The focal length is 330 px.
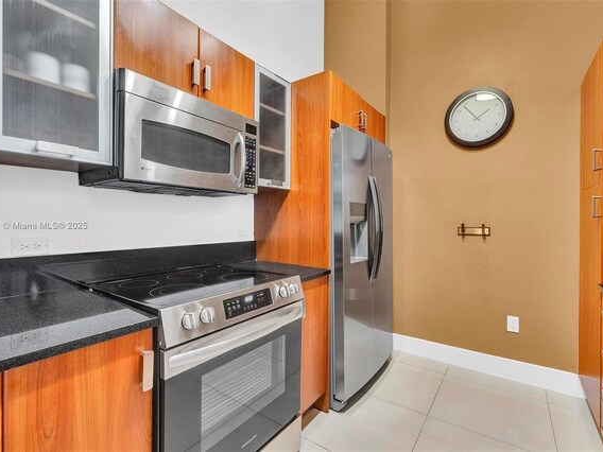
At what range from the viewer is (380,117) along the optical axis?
2.87 meters

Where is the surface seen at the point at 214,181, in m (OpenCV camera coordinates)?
(-0.43, -0.22, 1.62)

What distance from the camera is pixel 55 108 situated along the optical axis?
44.1 inches

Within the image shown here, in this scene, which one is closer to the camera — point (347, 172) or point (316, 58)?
point (347, 172)

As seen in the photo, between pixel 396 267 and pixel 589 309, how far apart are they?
1289mm

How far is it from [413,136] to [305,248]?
1513 mm

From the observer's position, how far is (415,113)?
2.87 m

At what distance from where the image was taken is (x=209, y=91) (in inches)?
65.1

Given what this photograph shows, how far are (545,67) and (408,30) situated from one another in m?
1.12

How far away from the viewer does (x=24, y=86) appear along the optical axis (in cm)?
105

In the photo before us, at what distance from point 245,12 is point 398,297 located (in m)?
2.62

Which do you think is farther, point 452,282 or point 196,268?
point 452,282

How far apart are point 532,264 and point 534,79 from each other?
52.8 inches

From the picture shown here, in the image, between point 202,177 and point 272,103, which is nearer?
point 202,177

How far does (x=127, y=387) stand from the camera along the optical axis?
3.22 ft

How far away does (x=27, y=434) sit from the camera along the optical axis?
2.55 ft

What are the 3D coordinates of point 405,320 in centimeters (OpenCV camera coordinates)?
(92, 85, 294)

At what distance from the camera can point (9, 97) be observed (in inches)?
39.7

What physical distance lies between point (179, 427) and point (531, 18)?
3.26 m

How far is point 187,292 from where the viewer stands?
133 cm

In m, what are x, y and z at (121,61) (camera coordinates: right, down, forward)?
(-0.73, -0.67, 1.30)

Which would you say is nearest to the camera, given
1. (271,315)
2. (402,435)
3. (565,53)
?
(271,315)

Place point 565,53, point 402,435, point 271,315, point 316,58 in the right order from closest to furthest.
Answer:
point 271,315, point 402,435, point 565,53, point 316,58
